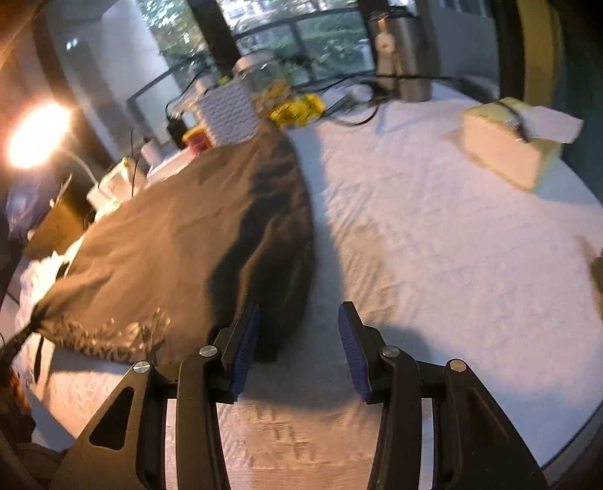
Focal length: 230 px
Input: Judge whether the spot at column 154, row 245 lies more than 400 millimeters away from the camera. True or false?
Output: false
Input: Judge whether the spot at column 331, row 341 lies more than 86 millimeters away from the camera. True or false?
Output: true
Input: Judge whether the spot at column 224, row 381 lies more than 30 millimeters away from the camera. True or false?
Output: true
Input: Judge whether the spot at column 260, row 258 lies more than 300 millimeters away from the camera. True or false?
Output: false
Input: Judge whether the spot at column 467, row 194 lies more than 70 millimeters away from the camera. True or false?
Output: true
